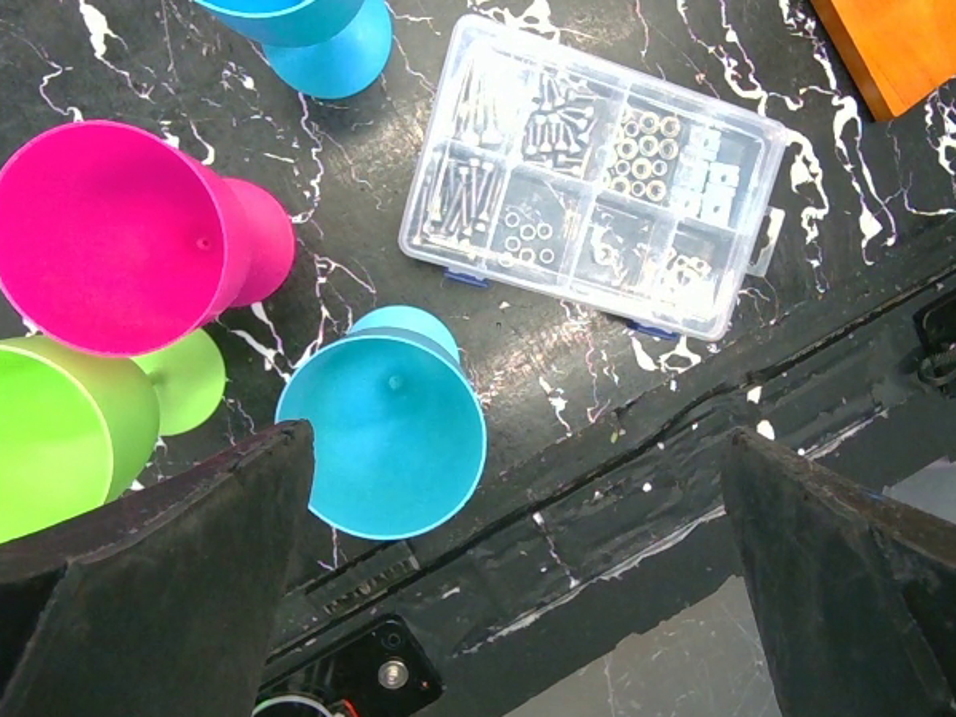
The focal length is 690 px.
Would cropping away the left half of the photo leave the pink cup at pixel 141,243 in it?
No.
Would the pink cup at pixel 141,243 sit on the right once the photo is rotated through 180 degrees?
Yes.
